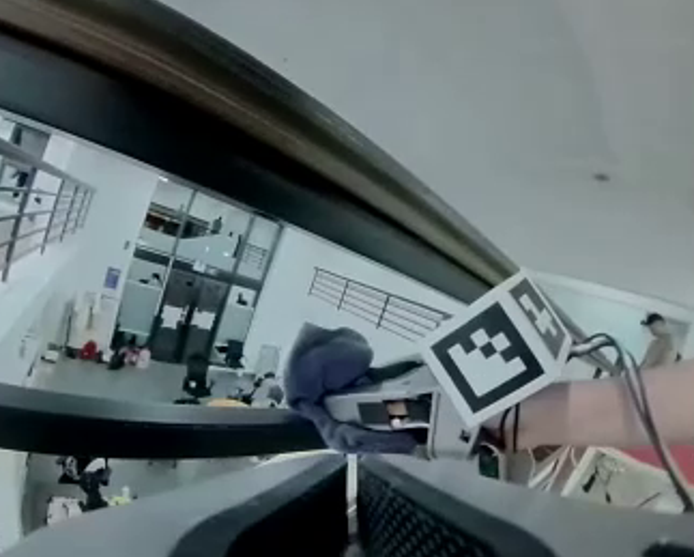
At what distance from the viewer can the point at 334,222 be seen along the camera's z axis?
0.234 metres

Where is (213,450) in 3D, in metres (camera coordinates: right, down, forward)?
(-0.101, 0.129, 0.217)

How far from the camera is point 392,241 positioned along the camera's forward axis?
0.267m

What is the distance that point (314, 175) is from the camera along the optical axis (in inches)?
8.05

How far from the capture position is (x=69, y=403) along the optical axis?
0.527 ft

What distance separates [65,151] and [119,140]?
4.917m

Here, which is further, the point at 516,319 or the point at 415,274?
the point at 415,274

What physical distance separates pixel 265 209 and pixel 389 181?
0.095 meters

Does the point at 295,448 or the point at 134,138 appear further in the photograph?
the point at 295,448

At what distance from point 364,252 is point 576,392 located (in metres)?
0.198

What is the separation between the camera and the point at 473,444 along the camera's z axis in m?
0.191

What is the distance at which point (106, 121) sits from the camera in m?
0.132

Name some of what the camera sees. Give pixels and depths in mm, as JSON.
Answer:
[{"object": "handrail", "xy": [89, 39], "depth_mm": 108}, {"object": "cloth", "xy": [331, 370], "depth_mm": 274}]

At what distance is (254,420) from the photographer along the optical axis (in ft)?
0.810

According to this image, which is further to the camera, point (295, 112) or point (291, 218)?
point (291, 218)

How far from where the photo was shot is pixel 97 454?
0.531ft

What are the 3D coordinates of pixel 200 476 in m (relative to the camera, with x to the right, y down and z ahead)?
(-2.231, 2.984, 4.198)

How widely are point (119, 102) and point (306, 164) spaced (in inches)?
4.34
